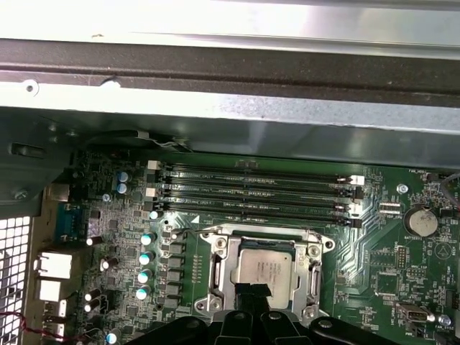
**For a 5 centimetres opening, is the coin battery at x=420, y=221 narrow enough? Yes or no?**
yes

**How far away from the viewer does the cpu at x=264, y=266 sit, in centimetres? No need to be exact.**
about 21 centimetres

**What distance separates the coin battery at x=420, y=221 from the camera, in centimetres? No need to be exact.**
about 21 centimetres

